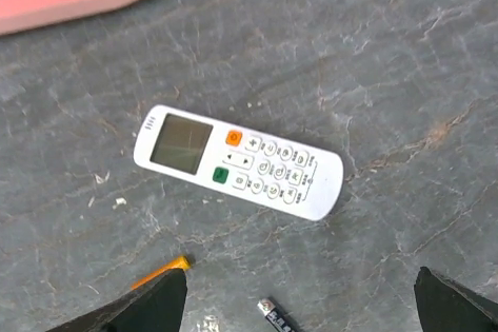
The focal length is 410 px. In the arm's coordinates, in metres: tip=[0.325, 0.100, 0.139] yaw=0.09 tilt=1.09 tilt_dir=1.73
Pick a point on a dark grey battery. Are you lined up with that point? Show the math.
Dark grey battery: at (275, 315)
Where the gripper would land if it went straight down: (324, 292)
Offset right in the image ≈ -0.031 m
Offset up in the image ≈ -0.015 m
Image right, in the arm's axes = (cos(yaw), sin(yaw)) = (cos(0.09), sin(0.09)) = (0.996, 0.090)
Image up, in the arm's axes = (-sin(yaw), cos(yaw)) = (-0.090, 0.996)
Move = offset right × image right + offset up × image up = -0.031 × (0.996, 0.090) + (-0.015) × (-0.090, 0.996) = (-0.030, -0.018) m
Goal = tip + move = (0.325, 0.100) + (-0.030, -0.018) = (0.295, 0.082) m
Distance to move = √((-0.030)² + (-0.018)²) = 0.035 m
Lined up (within 0.02 m)? 0.035 ≥ 0.02, so no
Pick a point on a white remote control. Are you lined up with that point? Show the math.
White remote control: at (281, 174)
Where the gripper would land if it went straight down: (324, 292)
Offset right in the image ≈ -0.024 m
Offset up in the image ≈ 0.073 m
Image right, in the arm's axes = (cos(yaw), sin(yaw)) = (cos(0.09), sin(0.09)) = (0.996, 0.090)
Image up, in the arm's axes = (-sin(yaw), cos(yaw)) = (-0.090, 0.996)
Move = offset right × image right + offset up × image up = -0.024 × (0.996, 0.090) + 0.073 × (-0.090, 0.996) = (-0.030, 0.071) m
Goal = tip + move = (0.325, 0.100) + (-0.030, 0.071) = (0.295, 0.171) m
Distance to move = √((-0.030)² + 0.071²) = 0.077 m
Lined up (within 0.02 m)? 0.077 ≥ 0.02, so no
